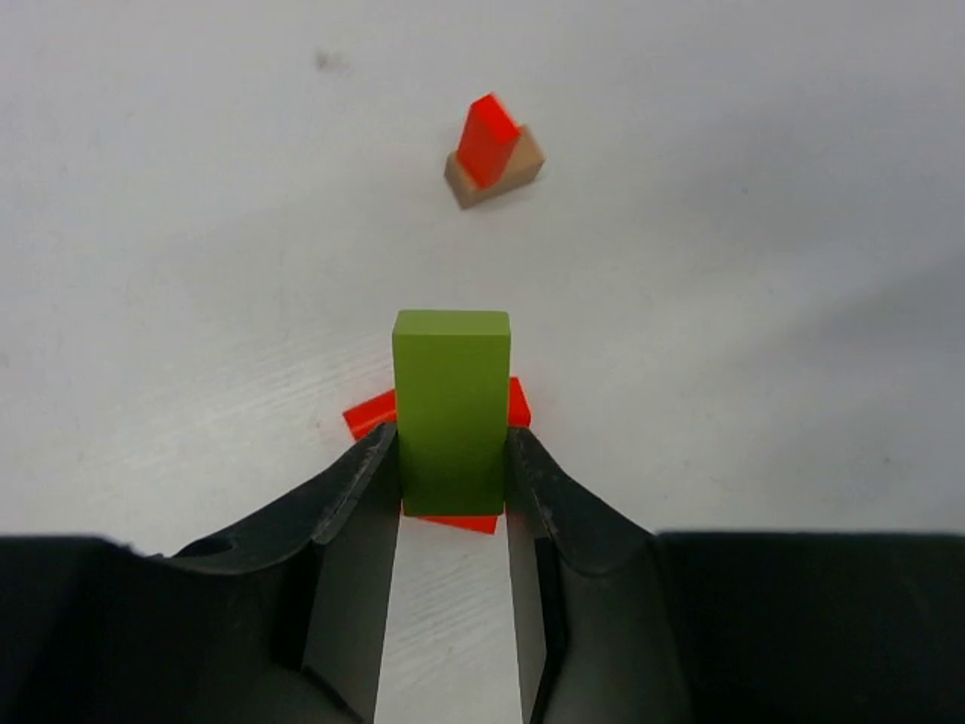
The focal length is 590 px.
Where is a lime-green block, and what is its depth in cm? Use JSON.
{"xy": [450, 355], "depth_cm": 12.3}
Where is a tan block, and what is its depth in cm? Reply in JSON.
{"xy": [523, 165], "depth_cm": 32.7}
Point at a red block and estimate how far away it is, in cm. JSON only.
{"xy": [490, 134], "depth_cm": 27.3}
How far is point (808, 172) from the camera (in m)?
0.39
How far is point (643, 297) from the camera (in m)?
0.35
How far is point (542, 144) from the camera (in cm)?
35.6
